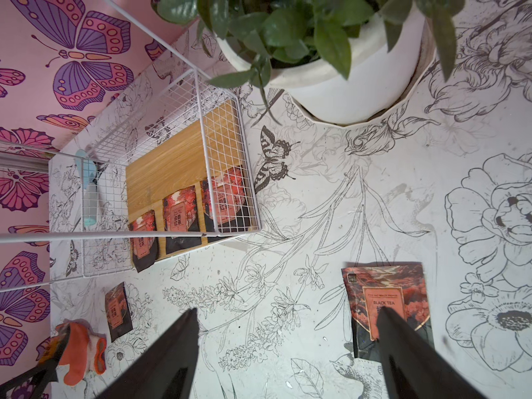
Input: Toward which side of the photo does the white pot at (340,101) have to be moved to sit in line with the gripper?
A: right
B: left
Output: B
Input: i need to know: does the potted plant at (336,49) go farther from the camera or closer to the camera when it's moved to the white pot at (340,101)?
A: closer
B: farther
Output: B
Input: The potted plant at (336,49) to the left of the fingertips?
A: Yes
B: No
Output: B
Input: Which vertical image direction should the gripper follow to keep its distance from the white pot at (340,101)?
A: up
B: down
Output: B
